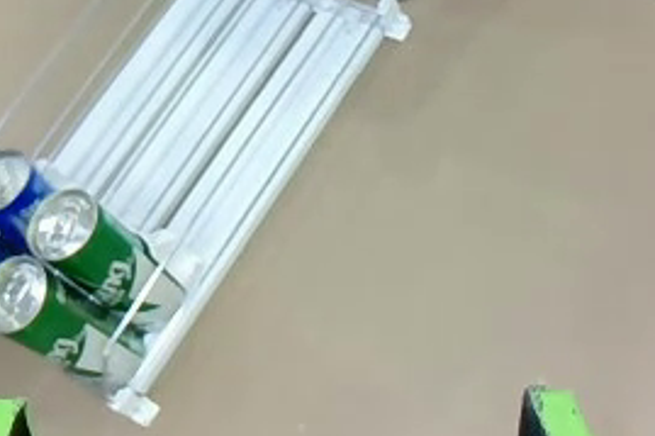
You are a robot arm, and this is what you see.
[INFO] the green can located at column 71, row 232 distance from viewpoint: 54.3 centimeters
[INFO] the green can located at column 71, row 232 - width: 4.8 centimeters
